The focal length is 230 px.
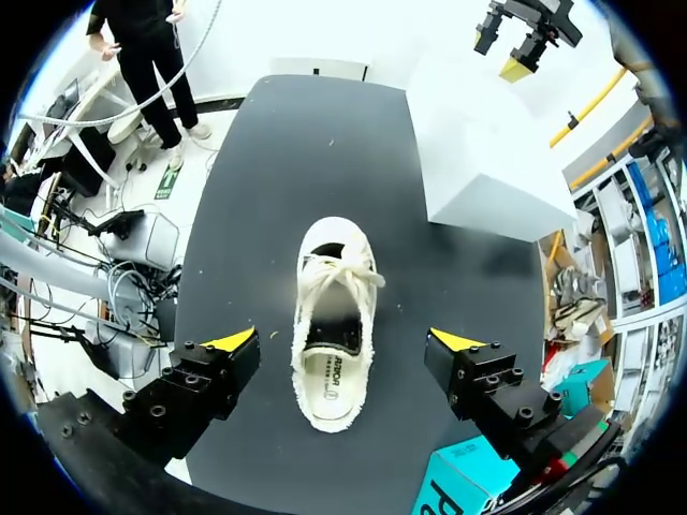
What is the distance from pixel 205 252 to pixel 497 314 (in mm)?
481

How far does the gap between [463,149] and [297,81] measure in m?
0.43

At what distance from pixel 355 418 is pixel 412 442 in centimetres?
10.7

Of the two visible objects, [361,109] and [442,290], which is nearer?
[442,290]

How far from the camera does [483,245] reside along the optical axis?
35.1 centimetres

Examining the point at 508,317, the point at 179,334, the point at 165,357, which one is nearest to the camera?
the point at 179,334

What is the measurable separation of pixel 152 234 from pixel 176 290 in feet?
0.91

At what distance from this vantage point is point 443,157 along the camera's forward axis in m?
0.29

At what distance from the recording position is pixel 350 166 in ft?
1.17

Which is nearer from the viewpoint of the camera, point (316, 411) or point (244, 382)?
point (244, 382)

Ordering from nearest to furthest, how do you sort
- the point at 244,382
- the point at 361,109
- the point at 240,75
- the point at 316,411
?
the point at 244,382, the point at 316,411, the point at 361,109, the point at 240,75

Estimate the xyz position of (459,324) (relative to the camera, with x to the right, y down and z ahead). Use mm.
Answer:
(180, 109, 305)

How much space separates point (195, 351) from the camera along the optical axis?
0.07 m

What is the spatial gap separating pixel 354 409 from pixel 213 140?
5.391 feet

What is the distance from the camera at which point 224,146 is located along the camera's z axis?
342 millimetres

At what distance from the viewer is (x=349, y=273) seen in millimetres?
223

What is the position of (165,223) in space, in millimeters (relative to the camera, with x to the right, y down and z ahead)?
(-795, -135, 781)

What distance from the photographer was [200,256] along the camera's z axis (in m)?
0.28

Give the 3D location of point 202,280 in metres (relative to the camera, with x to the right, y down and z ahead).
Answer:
(-0.198, 0.037, 0.273)

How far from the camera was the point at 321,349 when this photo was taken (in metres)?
0.20

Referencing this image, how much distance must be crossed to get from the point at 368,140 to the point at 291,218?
0.21 meters

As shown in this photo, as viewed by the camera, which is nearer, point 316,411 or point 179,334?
point 316,411

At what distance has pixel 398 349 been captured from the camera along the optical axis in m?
0.28
